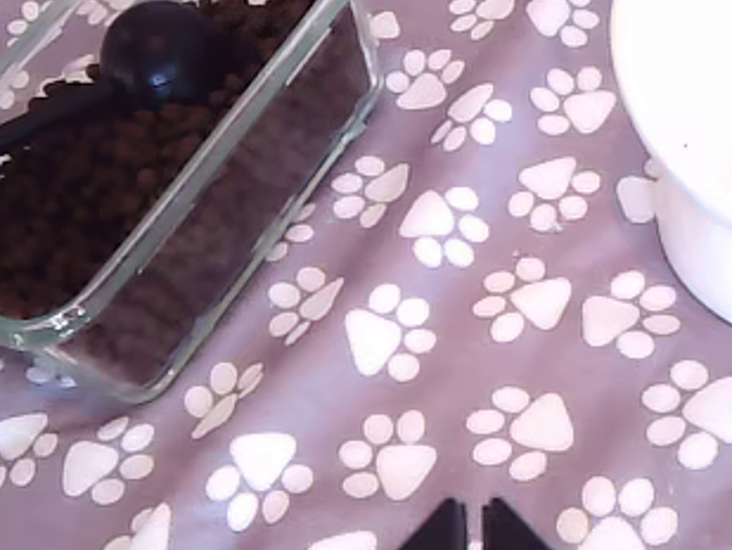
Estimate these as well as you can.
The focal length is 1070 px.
nearer the camera? point column 377, row 510 or point column 474, row 112
point column 377, row 510

For my depth test, please say which of point column 60, row 72 and point column 95, row 380 is the farther object.
point column 60, row 72

From the camera's point of view, which is nearer: the cat food at column 88, row 174 or point column 496, row 472?
point column 496, row 472

What depth does the camera see point column 1, row 541 at?
0.365 m

Taking 0.19 m as the threshold, is point column 534, row 148 beyond it from the camera? Return a boolean.
true

